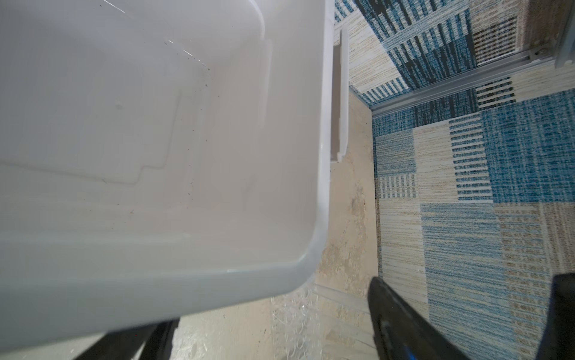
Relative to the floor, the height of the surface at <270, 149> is 129 millimeters.
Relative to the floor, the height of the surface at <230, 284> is 171 millimeters.
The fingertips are 167 millimeters off the floor.
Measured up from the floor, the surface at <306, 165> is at 163 millimeters.
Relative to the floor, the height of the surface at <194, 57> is 0 millimeters.
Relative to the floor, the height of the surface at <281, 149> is 141 millimeters.
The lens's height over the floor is 241 millimeters.
